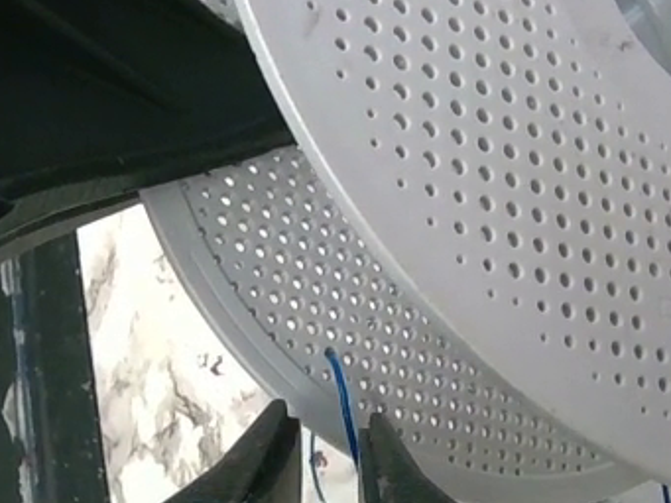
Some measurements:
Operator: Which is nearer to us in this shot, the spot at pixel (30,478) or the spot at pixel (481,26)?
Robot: The spot at pixel (481,26)
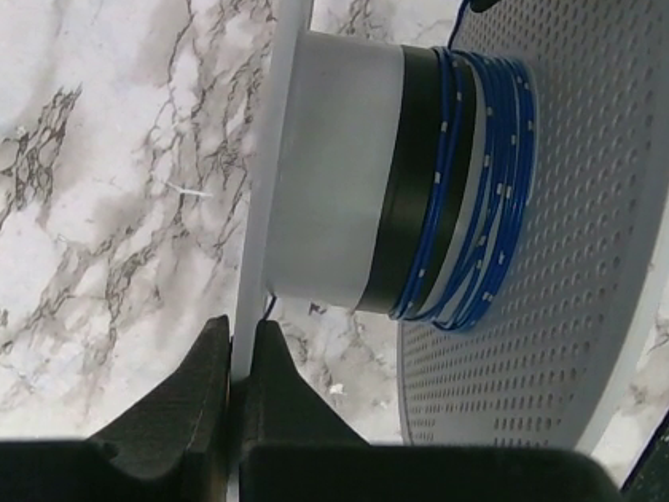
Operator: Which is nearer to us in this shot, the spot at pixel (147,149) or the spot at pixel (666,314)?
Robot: The spot at pixel (147,149)
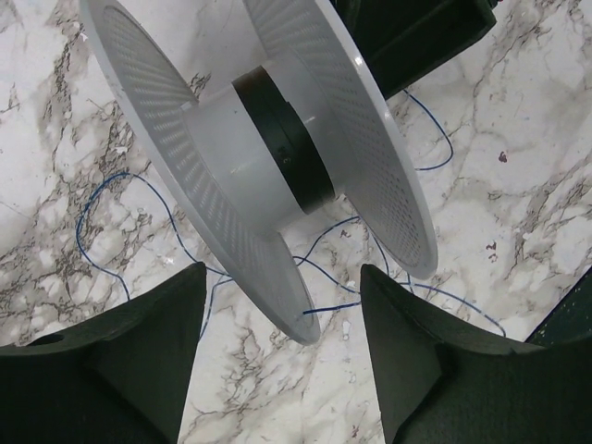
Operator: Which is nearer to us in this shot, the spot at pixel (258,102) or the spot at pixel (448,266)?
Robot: The spot at pixel (258,102)
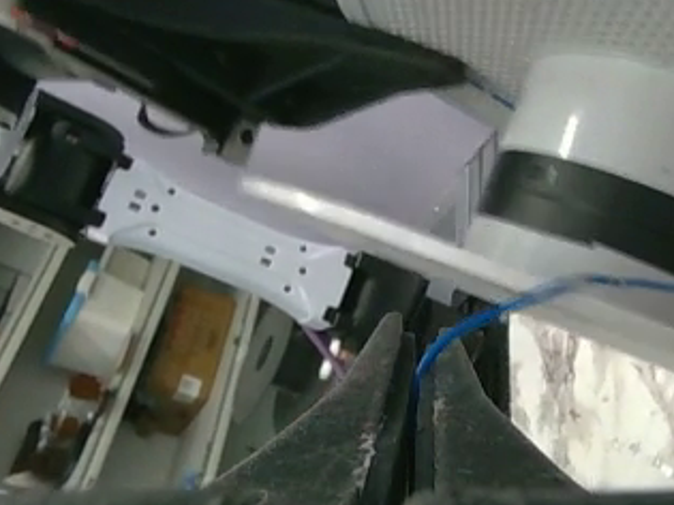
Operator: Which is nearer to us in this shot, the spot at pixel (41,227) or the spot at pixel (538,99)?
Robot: The spot at pixel (538,99)
